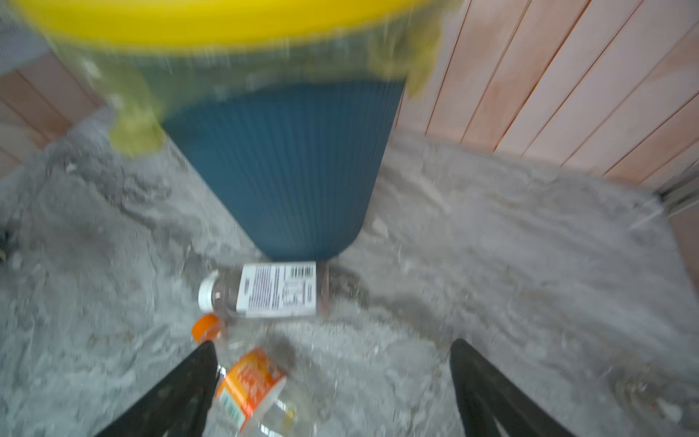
Q: How far is the spot at x=546, y=26 from me, looking through this camera in mm? Answer in JSON.
A: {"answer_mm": 342}
Q: white label visible? Answer in JSON.
A: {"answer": true}
